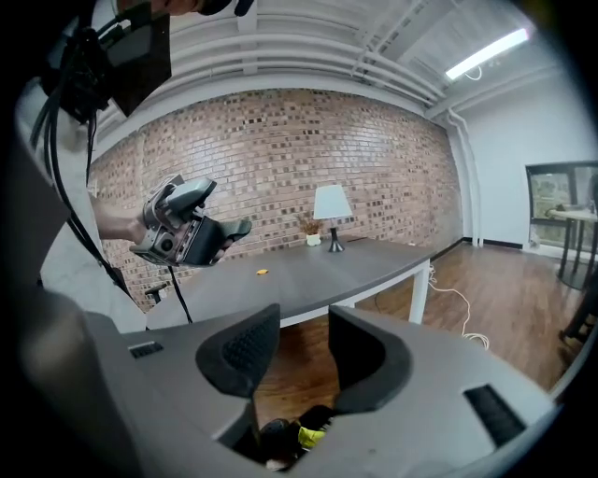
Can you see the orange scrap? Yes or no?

yes

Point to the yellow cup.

I don't see the yellow cup anywhere in the frame.

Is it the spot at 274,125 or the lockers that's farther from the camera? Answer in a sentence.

I'd need a view that shows the lockers, and this one doesn't.

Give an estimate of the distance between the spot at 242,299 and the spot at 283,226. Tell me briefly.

Best guess: 0.851 m.

